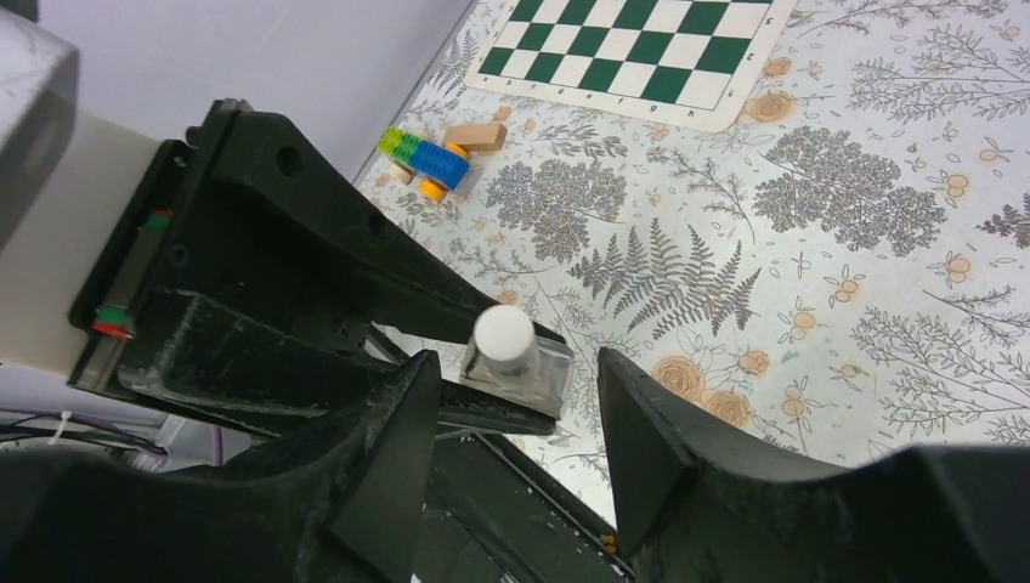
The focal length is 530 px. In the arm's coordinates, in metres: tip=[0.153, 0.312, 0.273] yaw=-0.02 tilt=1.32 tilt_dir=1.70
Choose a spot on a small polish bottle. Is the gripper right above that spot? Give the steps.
Small polish bottle: pixel (516, 364)
Where the gripper would land: (517, 362)
Gap right in the picture ~ 0.004 m
Gap up in the picture ~ -0.003 m
Picture right, in the arm's axes = (cos(yaw), sin(yaw)) = (cos(-0.02), sin(-0.02)) = (1.000, -0.020)
Picture up, in the arm's axes = (-sin(yaw), cos(yaw)) = (0.020, 1.000)
Move = gap right * picture right + gap up * picture up = 0.004 * (1.000, -0.020) + (-0.003) * (0.020, 1.000) = (0.004, -0.003) m
Target = tip + move = (0.153, 0.312) + (0.004, -0.003) = (0.157, 0.309) m
Distance to move = sqrt(0.004**2 + (-0.003)**2) = 0.005 m
Lined up (within 0.02 m)? 0.005 < 0.02, so yes
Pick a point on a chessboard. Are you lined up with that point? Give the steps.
Chessboard: pixel (649, 60)
Where the gripper would land: (517, 362)
Gap right in the picture ~ -0.005 m, after correcting for the viewing angle (in raw pixels, the point is right of the landing spot)
Gap up in the picture ~ 0.363 m
Picture right, in the arm's axes = (cos(yaw), sin(yaw)) = (cos(-0.02), sin(-0.02)) = (1.000, -0.020)
Picture up, in the arm's axes = (-sin(yaw), cos(yaw)) = (0.020, 1.000)
Move = gap right * picture right + gap up * picture up = -0.005 * (1.000, -0.020) + 0.363 * (0.020, 1.000) = (0.002, 0.363) m
Target = tip + move = (0.153, 0.312) + (0.002, 0.363) = (0.155, 0.675) m
Distance to move = sqrt(0.002**2 + 0.363**2) = 0.363 m
Lined up (within 0.02 m)? 0.363 >= 0.02, so no
